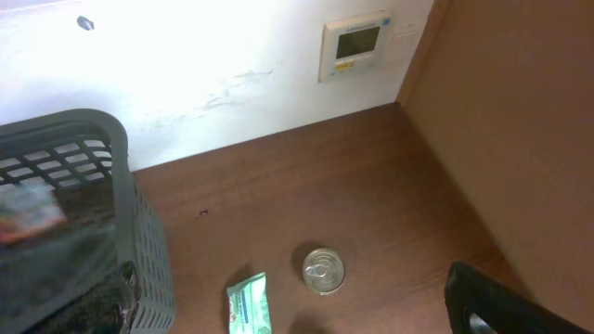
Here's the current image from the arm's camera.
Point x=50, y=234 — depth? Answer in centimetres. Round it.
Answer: 53 cm
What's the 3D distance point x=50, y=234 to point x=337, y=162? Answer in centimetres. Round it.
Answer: 56 cm
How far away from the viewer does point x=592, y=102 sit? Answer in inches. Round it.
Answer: 15 in
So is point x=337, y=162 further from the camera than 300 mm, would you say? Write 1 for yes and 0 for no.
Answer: 1
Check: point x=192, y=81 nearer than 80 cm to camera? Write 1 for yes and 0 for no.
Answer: 1
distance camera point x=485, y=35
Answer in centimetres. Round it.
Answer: 49 cm
